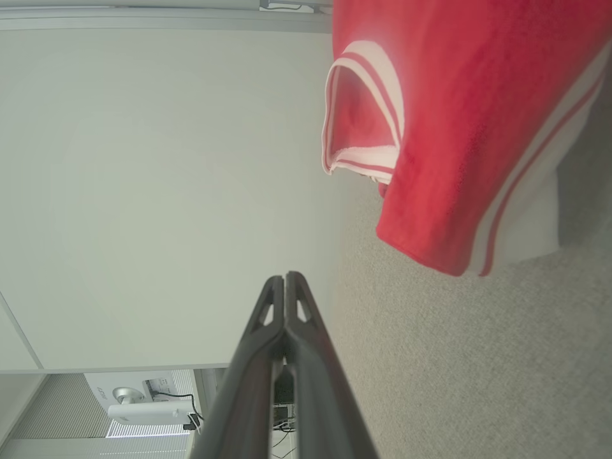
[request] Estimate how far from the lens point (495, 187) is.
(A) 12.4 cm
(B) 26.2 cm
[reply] A
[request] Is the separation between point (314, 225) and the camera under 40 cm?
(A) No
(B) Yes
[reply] A
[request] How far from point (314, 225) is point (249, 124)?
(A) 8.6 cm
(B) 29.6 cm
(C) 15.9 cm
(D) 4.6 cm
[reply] B
